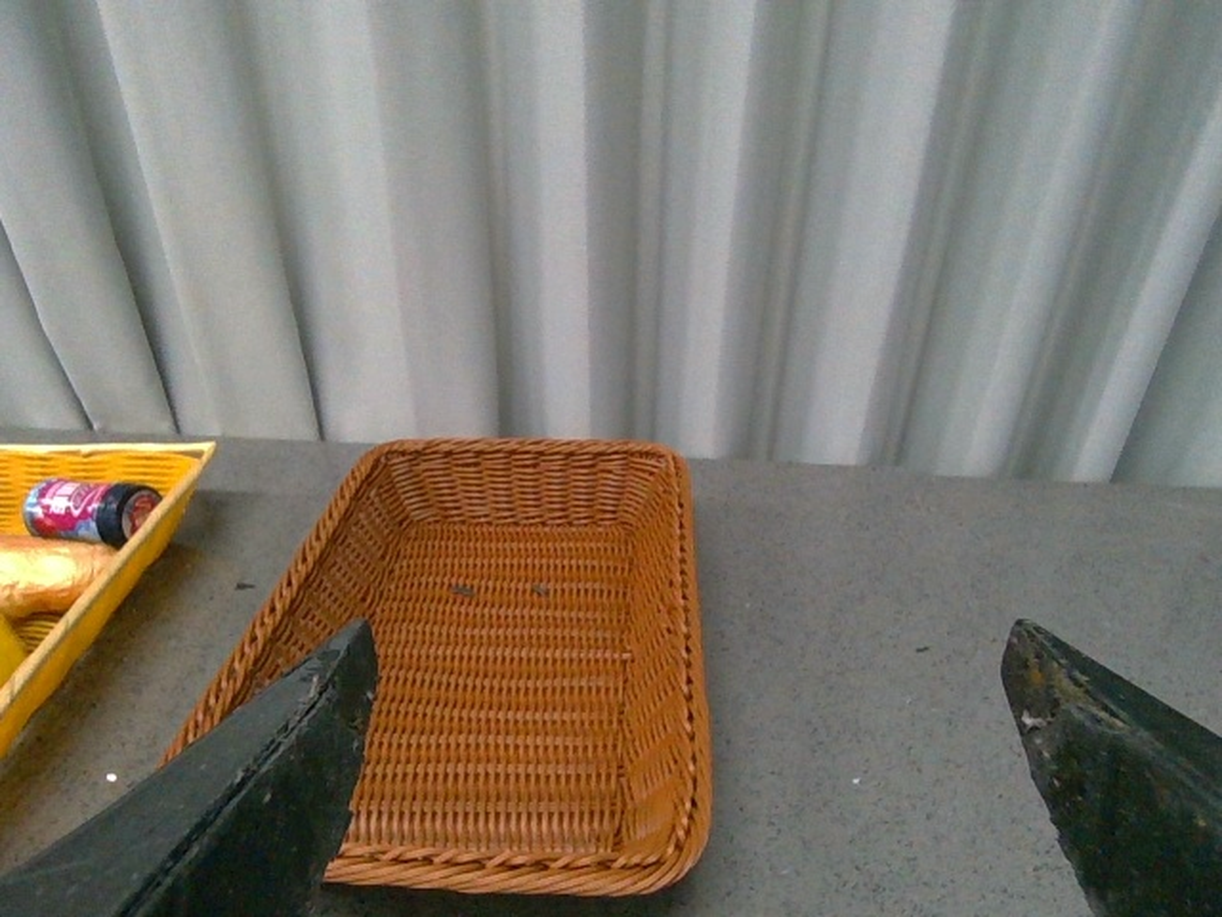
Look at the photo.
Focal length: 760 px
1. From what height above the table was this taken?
34.6 cm
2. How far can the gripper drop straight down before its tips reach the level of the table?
27.7 cm
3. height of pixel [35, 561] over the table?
4.4 cm
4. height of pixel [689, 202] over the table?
22.7 cm
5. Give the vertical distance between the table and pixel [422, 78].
31.9 cm
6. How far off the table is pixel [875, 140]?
27.9 cm
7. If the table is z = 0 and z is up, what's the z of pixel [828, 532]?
0.0 cm
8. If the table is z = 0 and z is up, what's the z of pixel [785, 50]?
34.0 cm
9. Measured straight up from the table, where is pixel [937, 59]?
33.6 cm
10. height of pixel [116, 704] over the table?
0.0 cm
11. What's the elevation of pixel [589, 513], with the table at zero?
2.2 cm
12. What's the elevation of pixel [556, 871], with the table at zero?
6.4 cm
